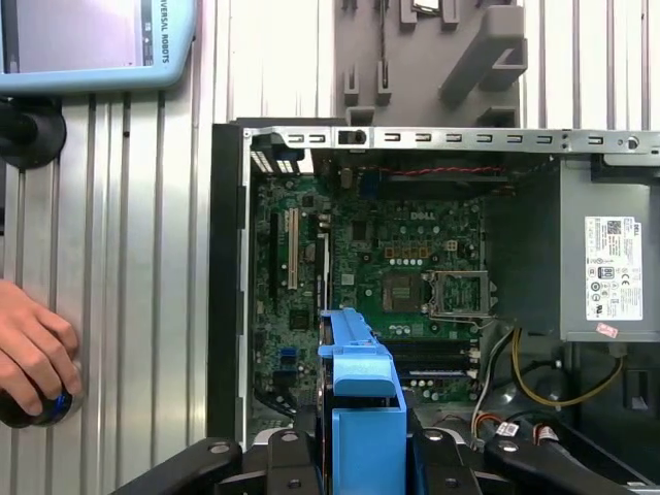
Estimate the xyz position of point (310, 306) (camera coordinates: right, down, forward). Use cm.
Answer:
(-1.8, 5.9, 44.2)

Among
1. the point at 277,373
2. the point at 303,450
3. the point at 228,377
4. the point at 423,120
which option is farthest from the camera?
the point at 423,120

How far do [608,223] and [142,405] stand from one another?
0.489 meters

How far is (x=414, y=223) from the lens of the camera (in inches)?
17.50

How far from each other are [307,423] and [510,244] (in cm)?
32.5

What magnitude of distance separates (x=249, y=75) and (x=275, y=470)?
46.0cm

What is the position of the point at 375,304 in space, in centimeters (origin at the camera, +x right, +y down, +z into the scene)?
(5.2, 5.7, 44.2)

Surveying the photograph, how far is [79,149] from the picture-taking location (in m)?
0.468

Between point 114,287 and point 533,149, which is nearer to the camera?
point 533,149

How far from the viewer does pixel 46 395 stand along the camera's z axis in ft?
1.336

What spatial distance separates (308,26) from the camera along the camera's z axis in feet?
1.547

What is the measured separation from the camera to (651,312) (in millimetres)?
301

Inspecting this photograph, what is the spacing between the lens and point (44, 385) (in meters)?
0.401

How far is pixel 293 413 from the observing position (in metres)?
0.382

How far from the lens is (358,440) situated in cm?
11.7

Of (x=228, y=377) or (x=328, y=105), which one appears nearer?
(x=228, y=377)

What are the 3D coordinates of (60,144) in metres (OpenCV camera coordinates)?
(-0.306, -0.123, 0.464)

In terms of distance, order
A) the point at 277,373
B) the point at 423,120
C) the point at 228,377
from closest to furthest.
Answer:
the point at 228,377 < the point at 277,373 < the point at 423,120

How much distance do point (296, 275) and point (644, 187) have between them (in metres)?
0.308

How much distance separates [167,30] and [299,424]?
1.482 ft

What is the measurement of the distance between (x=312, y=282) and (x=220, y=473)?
342mm

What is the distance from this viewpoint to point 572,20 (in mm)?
472

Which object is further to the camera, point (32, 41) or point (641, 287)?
point (32, 41)
